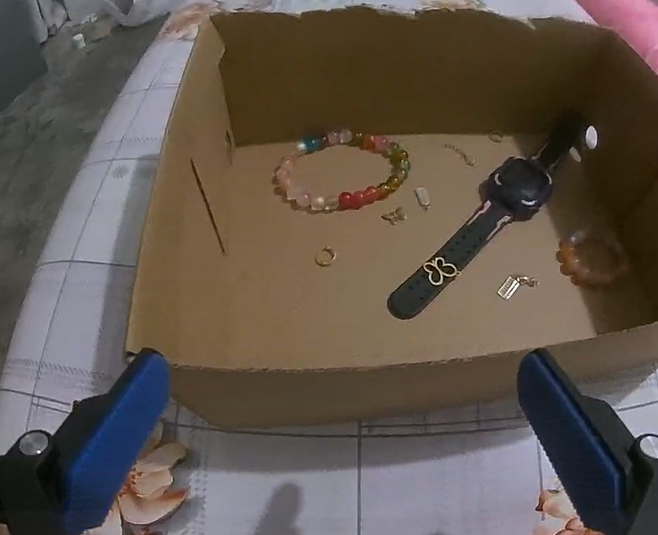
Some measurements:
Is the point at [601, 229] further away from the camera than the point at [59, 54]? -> Nope
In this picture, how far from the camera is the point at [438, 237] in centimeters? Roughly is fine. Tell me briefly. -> The point at [438, 237] has a depth from the camera of 27 centimetres.
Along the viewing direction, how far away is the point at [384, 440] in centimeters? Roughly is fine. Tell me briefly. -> From where the picture was taken, the point at [384, 440] is about 21 centimetres away.
